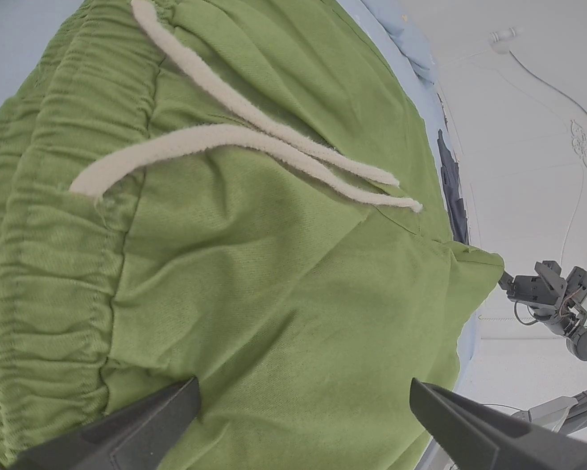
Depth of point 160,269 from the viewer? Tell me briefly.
The camera depth at point 160,269 is 7.0 cm.
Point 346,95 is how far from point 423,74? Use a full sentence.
The direct distance between point 423,74 and point 346,95 works out to 77.5 cm.
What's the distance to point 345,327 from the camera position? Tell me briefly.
Point 345,327 lies at roughly 10.9 cm from the camera.
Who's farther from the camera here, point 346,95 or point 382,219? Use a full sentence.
Of the pair point 346,95 and point 382,219, the one farther out is point 382,219.
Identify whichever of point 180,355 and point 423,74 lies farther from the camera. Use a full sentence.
Of point 180,355 and point 423,74, the one with the larger depth is point 423,74.
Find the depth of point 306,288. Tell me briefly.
The photo places point 306,288 at a depth of 10.0 cm.
